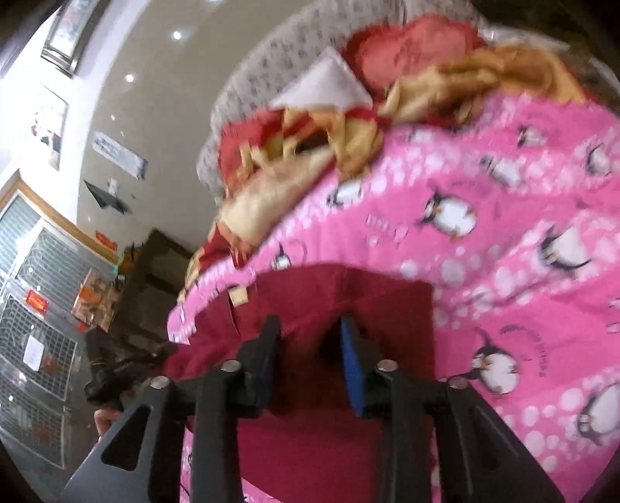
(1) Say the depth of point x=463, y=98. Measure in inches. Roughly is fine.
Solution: 9 in.
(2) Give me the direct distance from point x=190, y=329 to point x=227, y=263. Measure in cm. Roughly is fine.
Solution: 18 cm.
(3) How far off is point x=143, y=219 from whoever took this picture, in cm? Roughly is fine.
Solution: 156 cm.
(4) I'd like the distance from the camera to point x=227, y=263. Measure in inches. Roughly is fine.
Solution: 16 in.
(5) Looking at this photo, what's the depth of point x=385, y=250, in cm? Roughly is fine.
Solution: 20 cm.
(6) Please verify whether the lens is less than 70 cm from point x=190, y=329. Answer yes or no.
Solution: Yes.
